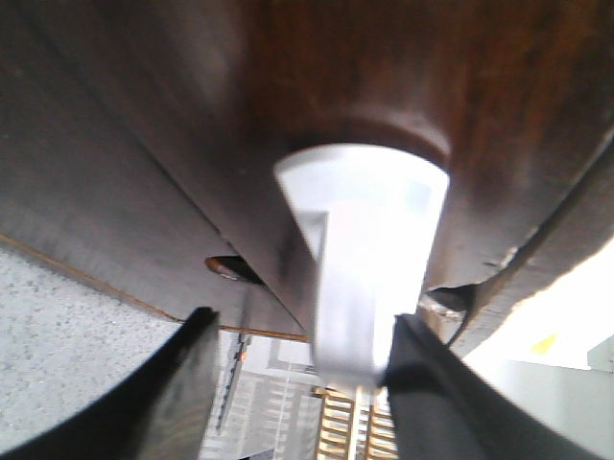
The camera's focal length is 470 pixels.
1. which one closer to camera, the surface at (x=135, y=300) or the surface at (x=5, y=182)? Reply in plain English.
Checking the surface at (x=135, y=300) against the surface at (x=5, y=182), the one with less depth is the surface at (x=5, y=182).
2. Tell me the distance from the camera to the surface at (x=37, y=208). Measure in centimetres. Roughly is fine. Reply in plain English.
Measured from the camera, the surface at (x=37, y=208) is 16 centimetres away.
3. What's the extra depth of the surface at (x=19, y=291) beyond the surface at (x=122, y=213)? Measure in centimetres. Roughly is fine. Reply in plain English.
The difference in camera distance, the surface at (x=19, y=291) minus the surface at (x=122, y=213), is 8 centimetres.
